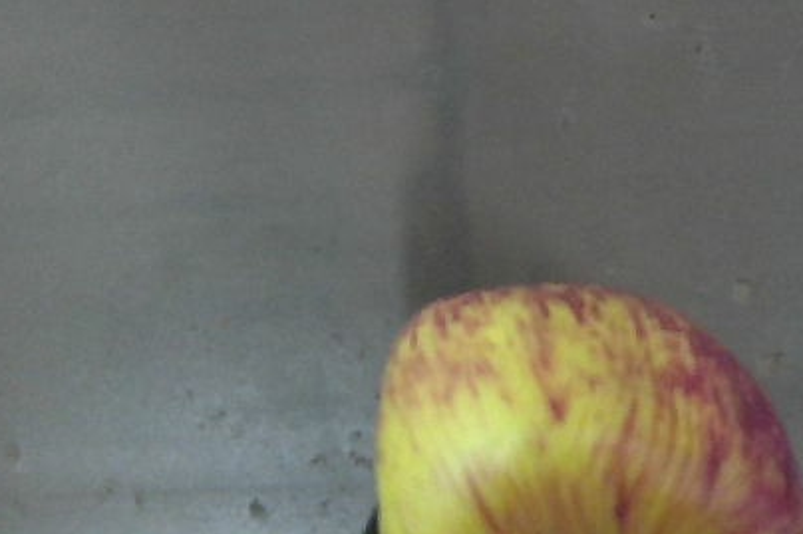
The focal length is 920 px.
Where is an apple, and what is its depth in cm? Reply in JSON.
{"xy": [593, 499], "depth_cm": 10.0}
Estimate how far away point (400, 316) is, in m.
0.165
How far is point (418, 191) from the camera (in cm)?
16.2
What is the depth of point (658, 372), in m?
0.109
